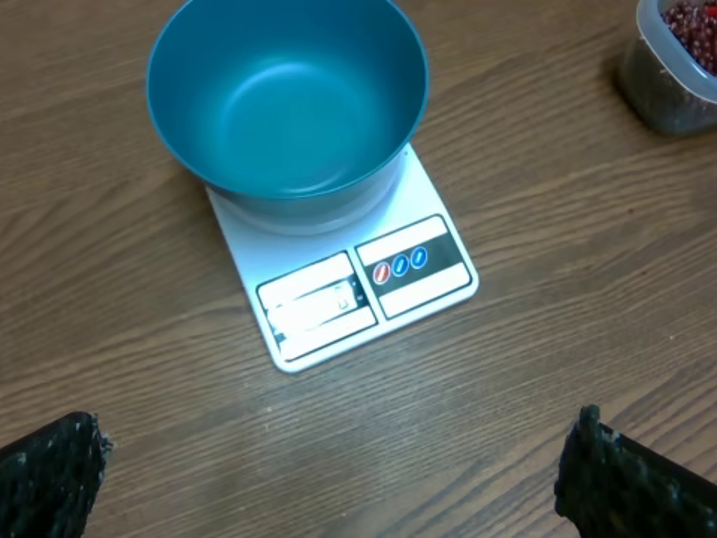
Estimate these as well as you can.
Report the depth value at the tub at (674, 90). Tell me briefly.
Answer:
0.363 m, roughly.
Going by depth from the camera, is the blue bowl at (289, 102) the nearer one relative to the spot at (238, 498)? Answer yes or no.
Answer:
no
How far off is the white scale at (360, 284) from whoever took this picture? Tell me briefly.
Answer:
Somewhere near 0.330 m.
